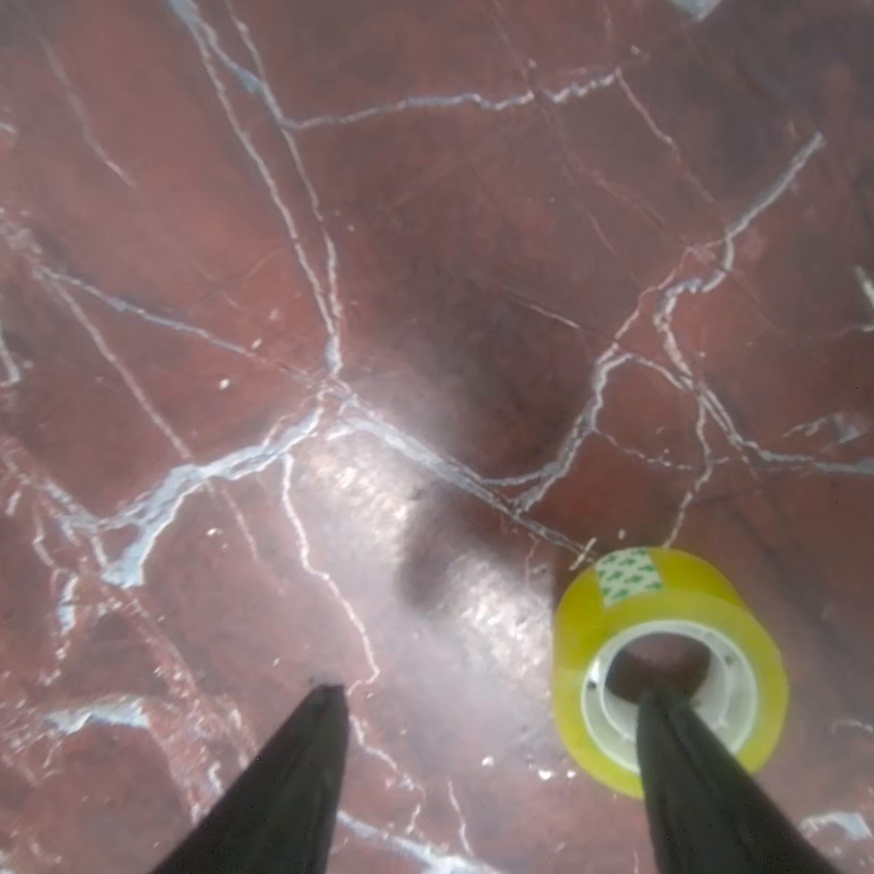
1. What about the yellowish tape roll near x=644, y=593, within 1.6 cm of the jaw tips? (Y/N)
N
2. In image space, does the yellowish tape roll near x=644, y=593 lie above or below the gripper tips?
above
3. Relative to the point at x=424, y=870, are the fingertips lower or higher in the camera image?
higher
